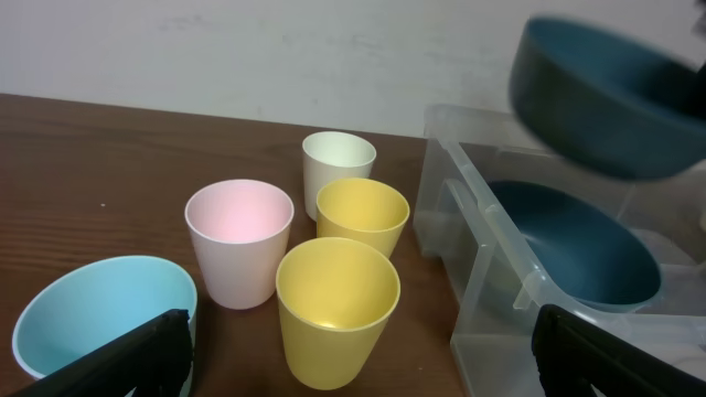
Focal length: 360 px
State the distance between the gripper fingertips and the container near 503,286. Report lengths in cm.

13.2 cm

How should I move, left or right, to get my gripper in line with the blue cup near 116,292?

Left

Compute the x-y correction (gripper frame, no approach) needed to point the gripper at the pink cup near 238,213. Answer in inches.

Left 3.8 in; down 2.7 in

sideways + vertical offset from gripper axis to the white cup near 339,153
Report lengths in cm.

Left 1.8 cm; down 5.5 cm

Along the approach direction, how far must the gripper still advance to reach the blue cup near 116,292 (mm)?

91 mm

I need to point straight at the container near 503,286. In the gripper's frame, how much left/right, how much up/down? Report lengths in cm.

Right 8.2 cm; down 5.8 cm

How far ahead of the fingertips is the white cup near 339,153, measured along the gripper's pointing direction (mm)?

301 mm

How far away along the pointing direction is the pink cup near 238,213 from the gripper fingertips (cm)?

18.9 cm

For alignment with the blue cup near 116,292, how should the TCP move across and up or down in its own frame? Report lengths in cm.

Left 13.9 cm; down 6.8 cm

